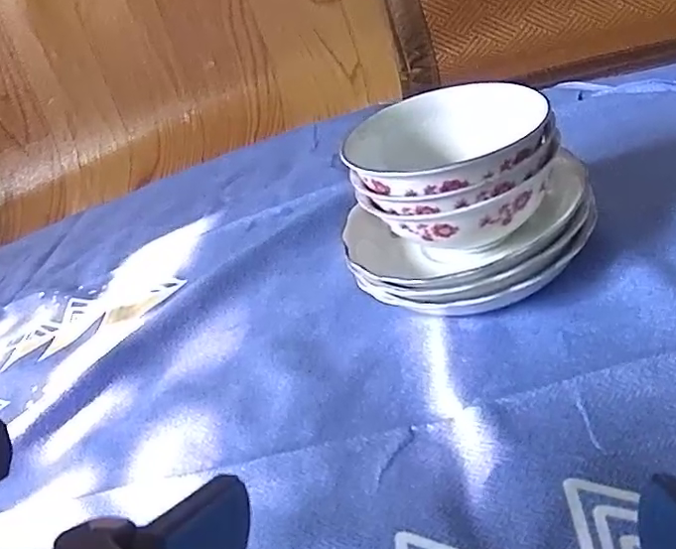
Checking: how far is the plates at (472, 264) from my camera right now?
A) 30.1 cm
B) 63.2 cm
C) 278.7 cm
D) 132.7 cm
A

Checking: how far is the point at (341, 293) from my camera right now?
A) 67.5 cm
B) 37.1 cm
B

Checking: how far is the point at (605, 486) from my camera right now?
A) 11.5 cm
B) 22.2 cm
B

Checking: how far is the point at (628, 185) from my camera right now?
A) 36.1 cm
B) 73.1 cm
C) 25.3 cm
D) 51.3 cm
A

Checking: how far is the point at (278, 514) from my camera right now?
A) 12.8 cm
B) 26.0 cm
B

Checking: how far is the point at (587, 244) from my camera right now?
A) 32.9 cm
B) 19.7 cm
A

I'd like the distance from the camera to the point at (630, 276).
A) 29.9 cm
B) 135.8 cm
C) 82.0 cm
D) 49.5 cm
A

